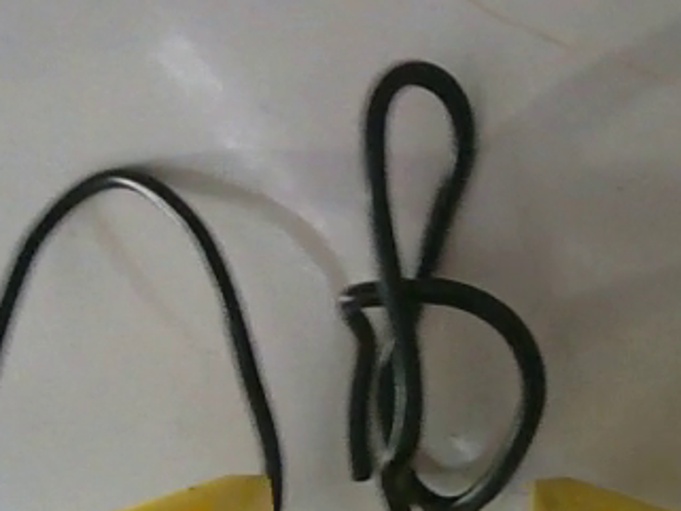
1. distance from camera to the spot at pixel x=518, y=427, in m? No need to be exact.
~0.10 m.
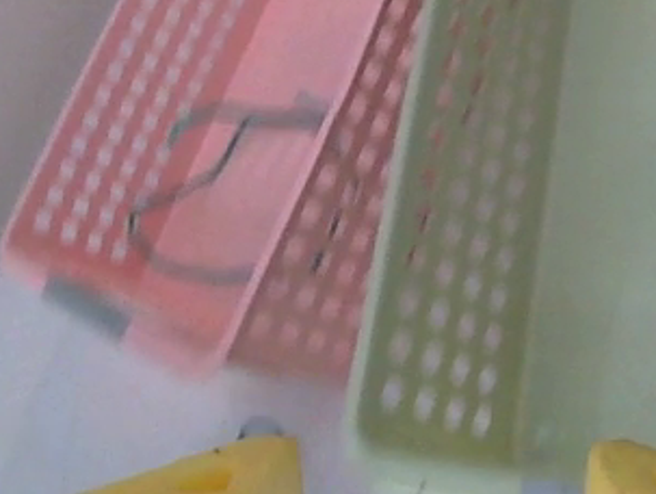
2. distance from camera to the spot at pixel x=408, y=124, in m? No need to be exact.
~0.28 m.
